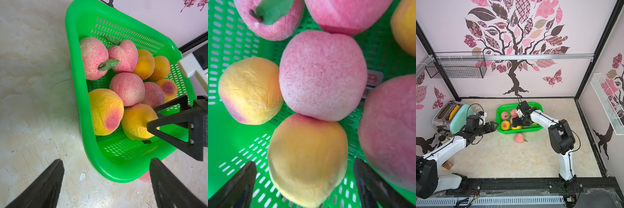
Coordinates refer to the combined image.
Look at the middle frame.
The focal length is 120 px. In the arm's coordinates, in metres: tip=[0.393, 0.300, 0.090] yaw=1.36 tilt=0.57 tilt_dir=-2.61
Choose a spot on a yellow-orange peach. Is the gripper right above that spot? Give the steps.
Yellow-orange peach: at (307, 144)
Going straight down, the gripper lands at: (305, 166)
Gap right in the picture ≈ 0.005 m
Gap up in the picture ≈ 0.020 m
Picture right, in the arm's axes = (cos(yaw), sin(yaw)) = (cos(1.36), sin(1.36)) = (0.209, 0.978)
Picture up, in the arm's axes = (-sin(yaw), cos(yaw)) = (-0.978, 0.209)
Move = gap right × picture right + gap up × picture up = 0.005 × (0.209, 0.978) + 0.020 × (-0.978, 0.209) = (-0.019, 0.009) m
Target = tip + move = (0.393, 0.300) + (-0.019, 0.009) = (0.374, 0.309) m
Distance to move = √((-0.019)² + 0.009²) = 0.021 m
Lined up (within 0.02 m)? 0.021 ≥ 0.02, so no
